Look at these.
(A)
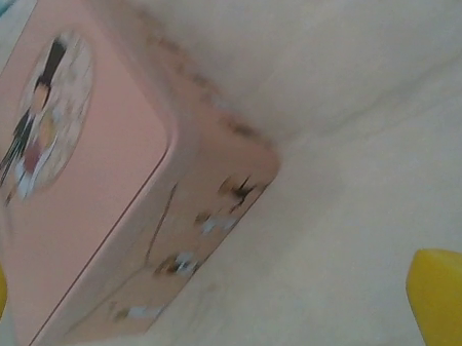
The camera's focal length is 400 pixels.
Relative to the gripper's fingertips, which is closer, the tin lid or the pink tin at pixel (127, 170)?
the pink tin
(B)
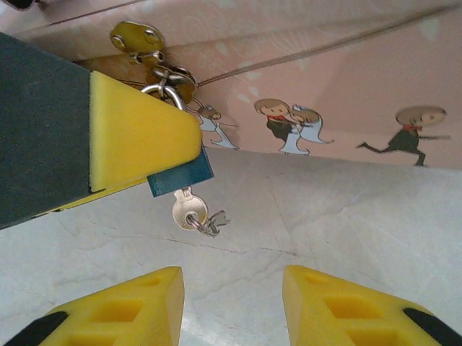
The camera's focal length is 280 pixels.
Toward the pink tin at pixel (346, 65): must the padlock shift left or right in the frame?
right
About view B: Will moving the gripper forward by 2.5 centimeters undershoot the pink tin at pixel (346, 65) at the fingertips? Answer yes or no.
no
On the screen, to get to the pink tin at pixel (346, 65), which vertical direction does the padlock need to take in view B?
up
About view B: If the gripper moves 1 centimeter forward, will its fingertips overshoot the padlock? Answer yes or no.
no
